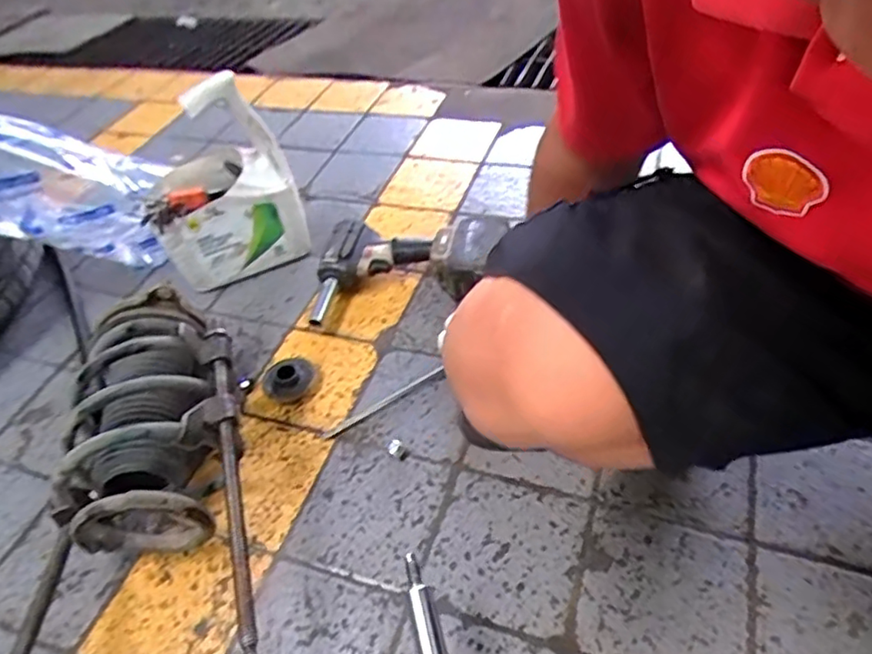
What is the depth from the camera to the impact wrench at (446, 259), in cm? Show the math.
Opposite edges: (318, 265), (507, 231)
True size across the view ≈ 27.4 cm
Size in pixels = √((507 - 318)² + (265 - 231)²) = 192 px
Focal length ≈ 610 px
Depth = focal length × true size / size in pixels = 610 × 27.4 / 192 = 87.1 cm
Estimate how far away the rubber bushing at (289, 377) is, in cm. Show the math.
Opposite edges: (261, 380), (314, 380)
True size across the view ≈ 7.0 cm
Size in pixels = 314 - 261 = 53 px
Depth = focal length × true size / size in pixels = 610 × 7.0 / 53 = 80.6 cm
